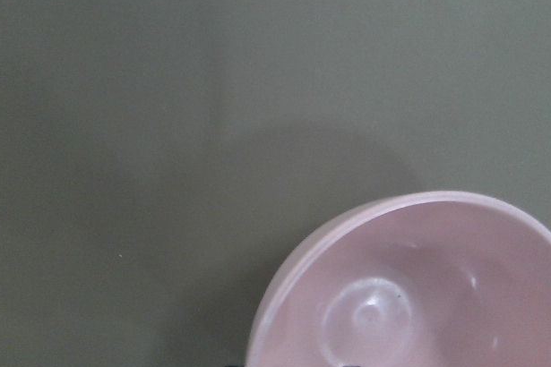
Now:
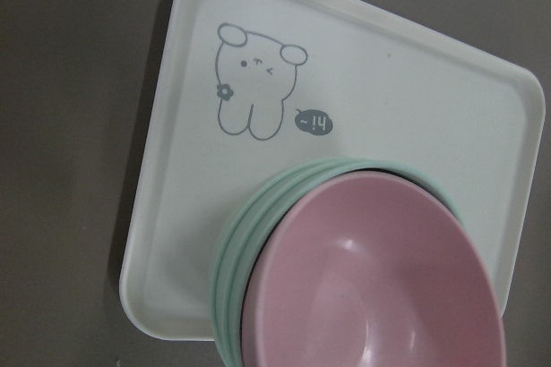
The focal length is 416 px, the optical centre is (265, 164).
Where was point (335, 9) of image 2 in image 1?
out of view
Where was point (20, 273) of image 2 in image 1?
out of view
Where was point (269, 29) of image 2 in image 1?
out of view
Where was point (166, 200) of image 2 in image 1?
out of view
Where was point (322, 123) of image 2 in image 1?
out of view
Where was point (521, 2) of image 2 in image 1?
out of view
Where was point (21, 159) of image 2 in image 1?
out of view
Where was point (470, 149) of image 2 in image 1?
out of view
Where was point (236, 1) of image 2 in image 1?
out of view
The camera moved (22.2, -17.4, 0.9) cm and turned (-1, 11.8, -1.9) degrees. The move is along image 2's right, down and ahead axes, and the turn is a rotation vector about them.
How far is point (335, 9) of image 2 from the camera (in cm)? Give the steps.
Same point in image 1: out of view, so can't triangulate
Depth by eye ≈ 26.9 cm
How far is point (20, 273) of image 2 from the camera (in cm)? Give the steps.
Same point in image 1: out of view, so can't triangulate
Depth by eye ≈ 21.7 cm
